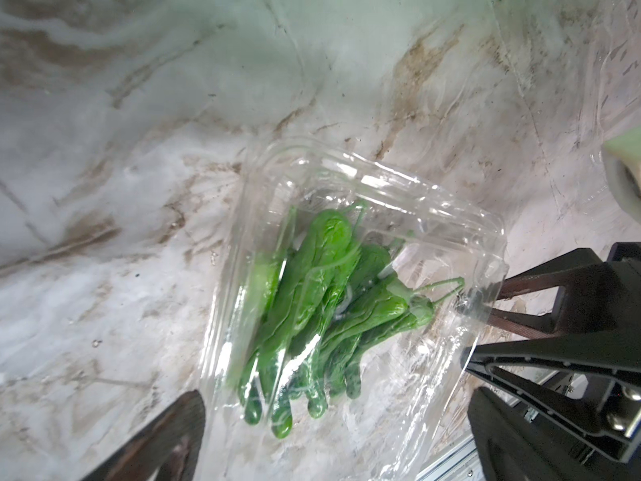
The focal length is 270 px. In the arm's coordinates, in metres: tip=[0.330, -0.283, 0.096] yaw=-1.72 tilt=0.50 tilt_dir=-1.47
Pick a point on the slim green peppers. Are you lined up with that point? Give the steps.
Slim green peppers: pixel (316, 291)
Spot straight below the gripper: (297, 329)
Gap right in the picture ≈ 0.011 m
Gap up in the picture ≈ 0.017 m
Picture right, in the arm's axes = (cos(yaw), sin(yaw)) = (cos(-1.72), sin(-1.72)) = (-0.149, -0.989)
Picture up, in the arm's axes = (-sin(yaw), cos(yaw)) = (0.989, -0.149)
Move = gap right · picture right + gap up · picture up = 0.011 · (-0.149, -0.989) + 0.017 · (0.989, -0.149) = (0.015, -0.013) m
Goal = tip + move = (0.330, -0.283) + (0.015, -0.013) = (0.345, -0.296) m
Distance to move = √(0.015² + (-0.013)²) = 0.01985 m
Lined up (within 0.02 m)? 0.01985 < 0.02, so yes
